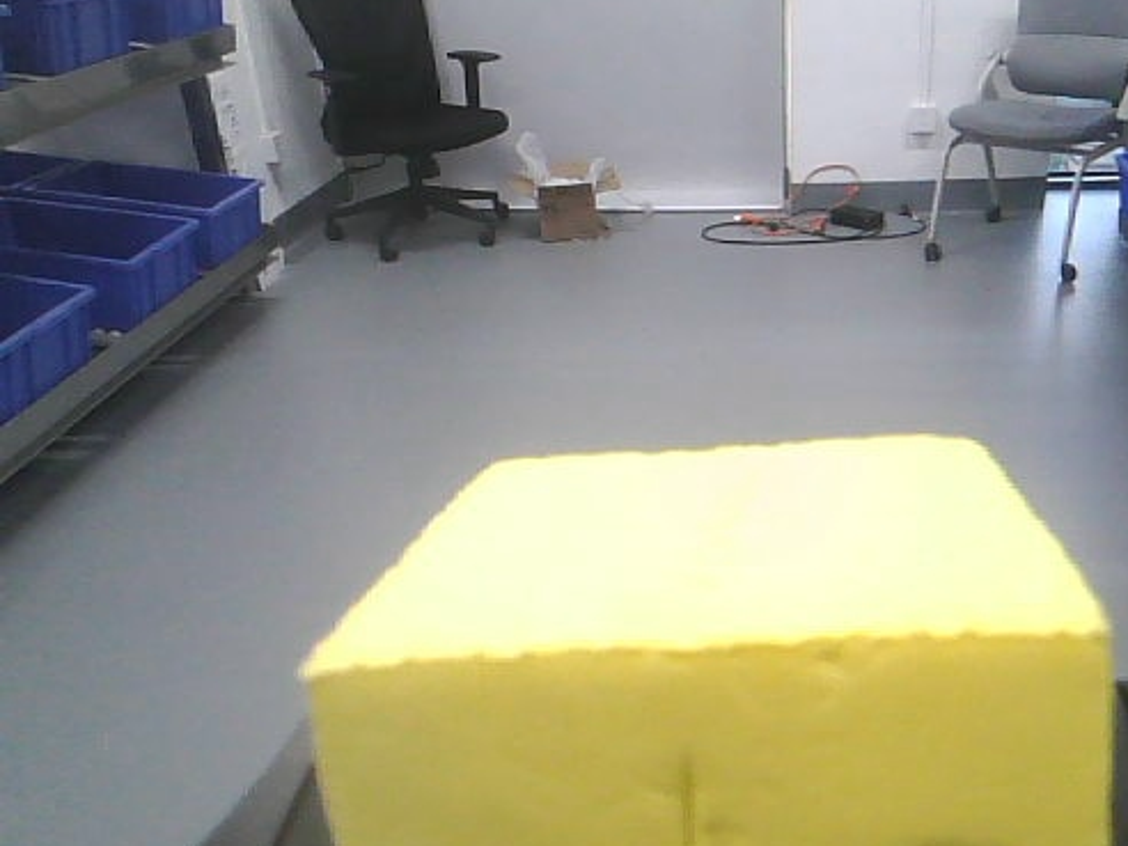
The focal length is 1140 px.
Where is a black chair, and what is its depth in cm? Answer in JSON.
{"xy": [390, 79], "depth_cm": 380.2}
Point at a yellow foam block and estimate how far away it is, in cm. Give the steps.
Pixel: (714, 721)
Edges: (312, 739), (1113, 739)
Apparent size = 1113 - 312 = 801 px
True size ≈ 5.5 cm
Depth = focal length * true size / apparent size = 1140 * 5.5 / 801 = 7.8 cm
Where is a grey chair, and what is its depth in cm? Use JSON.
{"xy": [1046, 79], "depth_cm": 356.6}
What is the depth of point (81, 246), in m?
2.809
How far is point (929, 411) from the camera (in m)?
2.521
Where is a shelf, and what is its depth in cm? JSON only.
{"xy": [138, 354], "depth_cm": 258.9}
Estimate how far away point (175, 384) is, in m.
2.857
